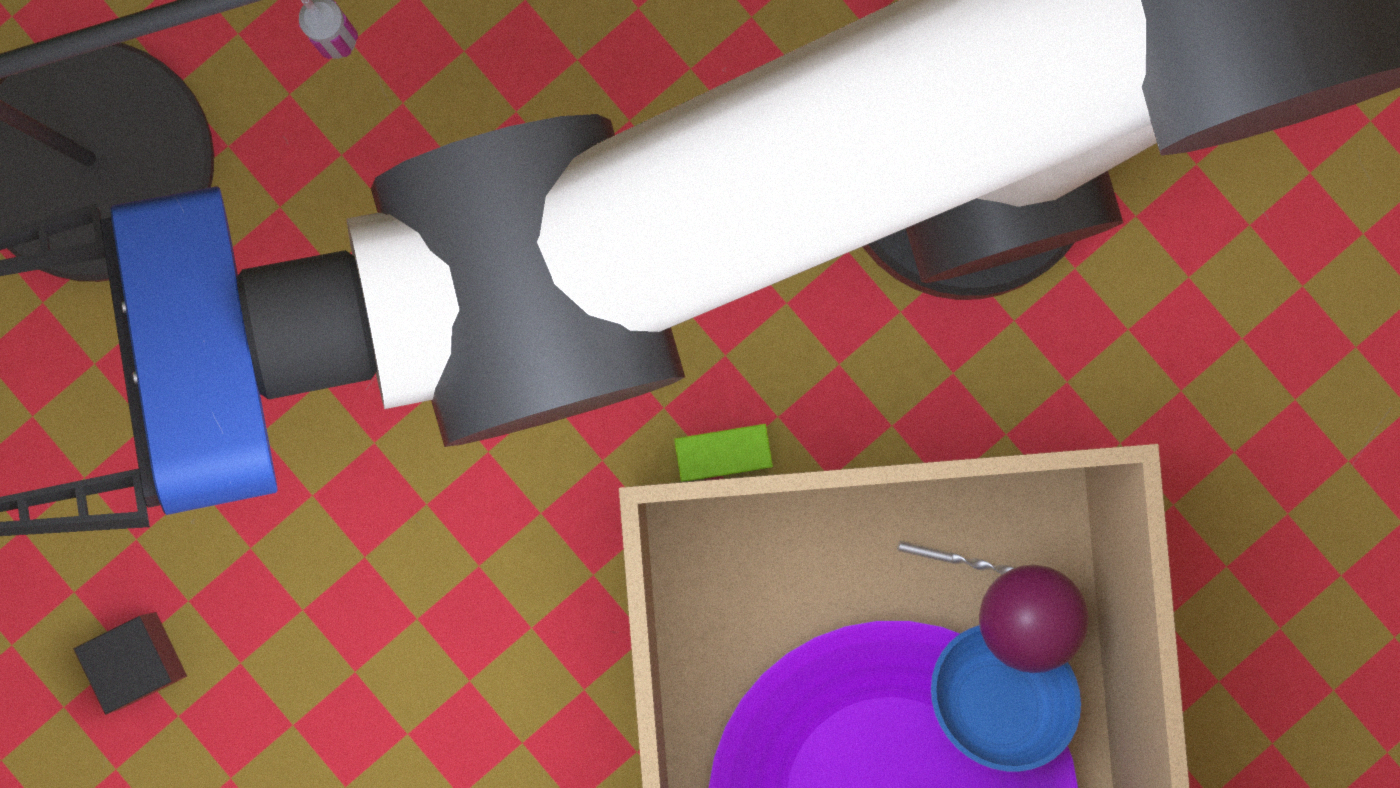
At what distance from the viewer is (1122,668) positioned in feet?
3.938

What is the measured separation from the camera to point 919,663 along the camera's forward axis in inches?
49.21

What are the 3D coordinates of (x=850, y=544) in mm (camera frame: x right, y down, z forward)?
(83, 83, 1266)

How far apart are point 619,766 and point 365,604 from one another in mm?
166

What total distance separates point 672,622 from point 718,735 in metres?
0.067

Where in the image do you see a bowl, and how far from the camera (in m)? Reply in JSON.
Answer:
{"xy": [1002, 706], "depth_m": 1.228}

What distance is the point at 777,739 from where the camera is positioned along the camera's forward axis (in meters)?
1.251

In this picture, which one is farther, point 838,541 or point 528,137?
point 838,541

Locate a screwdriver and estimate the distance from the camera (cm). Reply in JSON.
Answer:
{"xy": [327, 28], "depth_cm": 106.8}

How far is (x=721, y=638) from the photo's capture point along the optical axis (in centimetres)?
126.3

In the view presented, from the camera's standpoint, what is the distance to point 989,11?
83.4 centimetres

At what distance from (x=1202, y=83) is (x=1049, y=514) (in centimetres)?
50.8

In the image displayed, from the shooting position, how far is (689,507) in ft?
4.156

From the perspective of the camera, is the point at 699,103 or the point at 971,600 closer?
the point at 699,103

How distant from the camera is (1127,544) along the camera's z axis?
1.158 m

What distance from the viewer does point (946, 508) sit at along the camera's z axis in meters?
1.267

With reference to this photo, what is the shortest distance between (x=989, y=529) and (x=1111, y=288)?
5.93 inches

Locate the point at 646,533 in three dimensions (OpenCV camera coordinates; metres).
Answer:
(-0.029, 0.075, 1.230)
